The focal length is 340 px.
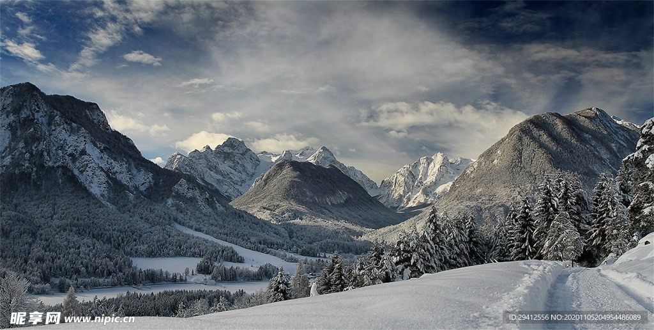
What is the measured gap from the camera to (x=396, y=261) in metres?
34.9

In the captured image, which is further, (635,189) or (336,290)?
(336,290)

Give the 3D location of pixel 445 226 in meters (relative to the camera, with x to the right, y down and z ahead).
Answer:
(13.31, 6.85, 38.62)

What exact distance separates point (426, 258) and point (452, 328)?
28.0 meters

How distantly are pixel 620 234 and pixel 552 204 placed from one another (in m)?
9.72

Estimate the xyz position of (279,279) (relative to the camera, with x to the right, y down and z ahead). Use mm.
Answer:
(-5745, 13765, 41500)

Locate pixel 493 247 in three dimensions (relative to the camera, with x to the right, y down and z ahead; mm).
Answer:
(21207, 10543, 43812)

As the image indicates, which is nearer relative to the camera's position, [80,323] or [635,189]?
[80,323]

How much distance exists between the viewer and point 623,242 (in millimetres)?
27109

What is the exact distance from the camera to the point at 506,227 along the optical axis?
42.1m

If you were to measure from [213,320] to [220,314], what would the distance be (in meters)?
1.49

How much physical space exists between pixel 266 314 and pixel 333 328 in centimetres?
196

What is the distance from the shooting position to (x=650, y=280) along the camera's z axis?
1241cm

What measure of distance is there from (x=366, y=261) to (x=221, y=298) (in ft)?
145

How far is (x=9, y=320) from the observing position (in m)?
25.1

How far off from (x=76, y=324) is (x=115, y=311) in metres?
81.1

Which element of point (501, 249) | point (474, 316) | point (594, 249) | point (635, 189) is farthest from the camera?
point (501, 249)

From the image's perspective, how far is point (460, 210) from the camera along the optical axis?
42.1 metres

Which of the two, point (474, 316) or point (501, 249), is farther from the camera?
point (501, 249)

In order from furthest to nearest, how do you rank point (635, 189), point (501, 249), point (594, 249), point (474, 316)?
point (501, 249), point (594, 249), point (635, 189), point (474, 316)

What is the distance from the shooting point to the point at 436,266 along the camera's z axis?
33.7 metres

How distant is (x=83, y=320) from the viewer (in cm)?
983

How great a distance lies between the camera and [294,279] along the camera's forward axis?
5875cm
